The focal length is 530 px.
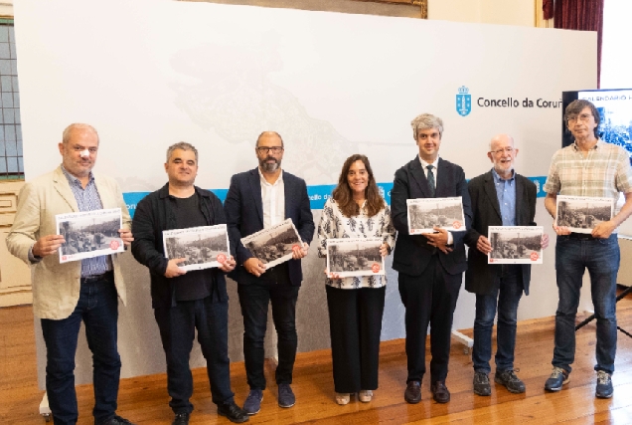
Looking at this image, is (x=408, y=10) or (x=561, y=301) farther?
(x=408, y=10)

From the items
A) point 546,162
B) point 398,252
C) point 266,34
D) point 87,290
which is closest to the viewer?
point 87,290

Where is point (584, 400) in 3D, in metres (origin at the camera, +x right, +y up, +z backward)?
(1.64, -1.15, -3.22)

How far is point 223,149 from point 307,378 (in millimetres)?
1710

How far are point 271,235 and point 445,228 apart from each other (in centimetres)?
99

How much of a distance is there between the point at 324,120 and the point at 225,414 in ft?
7.04

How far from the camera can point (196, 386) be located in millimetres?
3574

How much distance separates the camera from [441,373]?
128 inches

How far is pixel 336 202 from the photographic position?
10.2 ft

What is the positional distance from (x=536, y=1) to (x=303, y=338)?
16.0 feet

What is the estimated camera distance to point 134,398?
342cm

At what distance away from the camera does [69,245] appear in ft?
8.27

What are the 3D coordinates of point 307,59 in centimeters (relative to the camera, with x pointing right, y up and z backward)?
(-6, 112, -387)

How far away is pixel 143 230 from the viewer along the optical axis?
9.15 ft

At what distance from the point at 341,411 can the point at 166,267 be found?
1.36 m

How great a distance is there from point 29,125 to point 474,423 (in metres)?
3.21

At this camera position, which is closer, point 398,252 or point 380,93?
point 398,252

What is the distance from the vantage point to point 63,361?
2648 mm

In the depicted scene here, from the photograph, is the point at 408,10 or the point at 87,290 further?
the point at 408,10

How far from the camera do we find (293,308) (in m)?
3.20

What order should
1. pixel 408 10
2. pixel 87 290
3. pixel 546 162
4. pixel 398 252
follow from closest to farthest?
pixel 87 290 → pixel 398 252 → pixel 546 162 → pixel 408 10

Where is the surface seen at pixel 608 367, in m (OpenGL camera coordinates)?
(1.83, -0.97, -3.29)

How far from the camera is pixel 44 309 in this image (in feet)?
8.45
